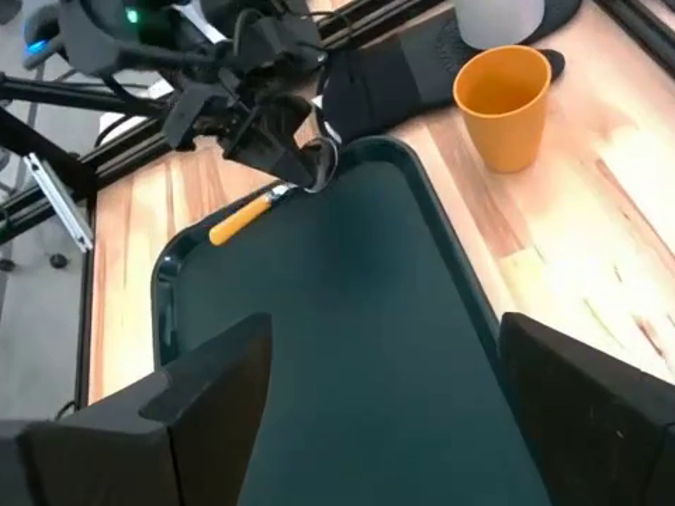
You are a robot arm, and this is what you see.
Is pixel 394,45 nearer the camera than pixel 194,413, or is it the reverse?
Answer: pixel 194,413
Is pixel 13,135 nearer the camera than pixel 511,430, or is it the reverse?
Answer: pixel 511,430
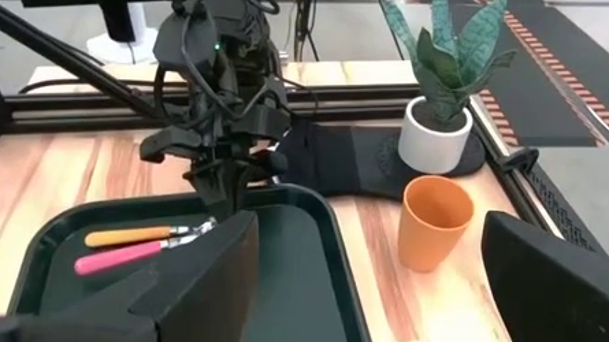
Is pixel 587,92 nearer the camera than pixel 205,201, or is it the reverse?
Answer: pixel 205,201
Is pixel 564,22 nearer the camera than pixel 561,142, or is it the reverse?
Answer: pixel 561,142
